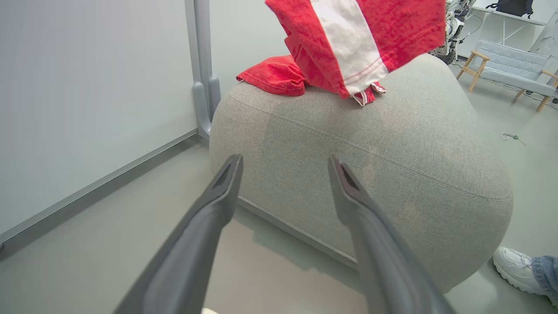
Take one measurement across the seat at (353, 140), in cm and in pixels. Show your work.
Physical size ≈ 42.7 cm
Endpoints: (267, 93), (508, 226)
Size in the image = √((508 − 267)² + (226 − 93)²) = 275 px
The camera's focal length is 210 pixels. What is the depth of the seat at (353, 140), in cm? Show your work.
Distance from the camera = focal length × physical size ÷ size in the image = 210 × 42.7 ÷ 275 = 32.6 cm
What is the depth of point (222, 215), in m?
0.08
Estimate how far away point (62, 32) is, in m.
0.34
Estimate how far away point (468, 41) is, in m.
2.35
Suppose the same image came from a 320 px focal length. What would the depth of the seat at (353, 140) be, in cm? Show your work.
Distance from the camera = focal length × physical size ÷ size in the image = 320 × 42.7 ÷ 275 = 49.7 cm
